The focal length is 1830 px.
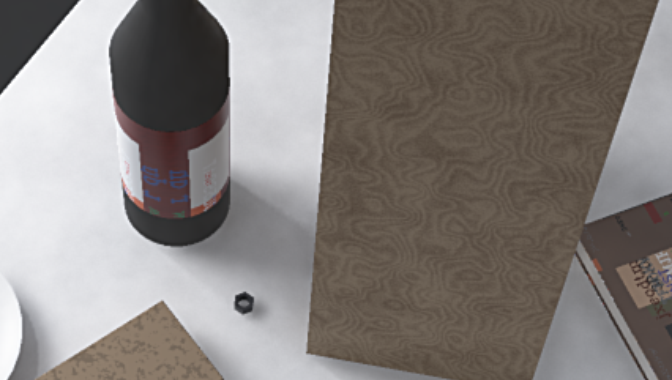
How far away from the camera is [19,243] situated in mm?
1282

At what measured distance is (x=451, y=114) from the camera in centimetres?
97.3

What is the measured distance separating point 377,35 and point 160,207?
0.358m

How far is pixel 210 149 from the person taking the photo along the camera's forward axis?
1.195 metres

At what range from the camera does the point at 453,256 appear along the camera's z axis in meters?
1.101

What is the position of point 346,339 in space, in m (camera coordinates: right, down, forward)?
(0.007, 0.100, 1.221)

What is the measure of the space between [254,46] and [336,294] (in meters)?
0.280

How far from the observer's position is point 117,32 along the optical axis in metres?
1.136

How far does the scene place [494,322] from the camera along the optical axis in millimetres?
1164

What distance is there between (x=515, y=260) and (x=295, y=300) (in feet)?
0.736

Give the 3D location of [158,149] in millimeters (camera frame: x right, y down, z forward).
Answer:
(-114, -26, 1177)

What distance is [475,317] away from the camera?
1163 millimetres

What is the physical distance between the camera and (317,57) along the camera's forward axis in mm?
1376

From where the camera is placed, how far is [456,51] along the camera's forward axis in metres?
0.924

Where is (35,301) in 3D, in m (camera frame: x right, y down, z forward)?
(-0.208, 0.078, 1.259)
